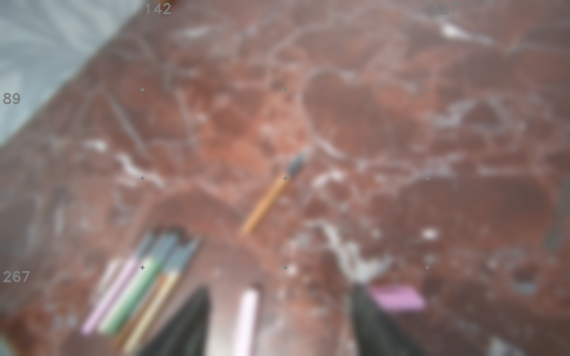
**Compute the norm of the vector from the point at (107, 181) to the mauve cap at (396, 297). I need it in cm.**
39.8

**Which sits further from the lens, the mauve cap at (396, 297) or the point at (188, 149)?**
point at (188, 149)

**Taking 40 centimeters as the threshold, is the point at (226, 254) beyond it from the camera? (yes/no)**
No

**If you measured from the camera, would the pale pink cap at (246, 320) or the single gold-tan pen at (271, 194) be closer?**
pale pink cap

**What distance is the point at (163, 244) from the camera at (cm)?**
23.9

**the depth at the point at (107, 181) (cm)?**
30.5

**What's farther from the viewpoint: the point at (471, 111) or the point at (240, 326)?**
point at (471, 111)

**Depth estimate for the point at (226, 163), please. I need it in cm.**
27.8

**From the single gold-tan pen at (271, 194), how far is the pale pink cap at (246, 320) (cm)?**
12.1

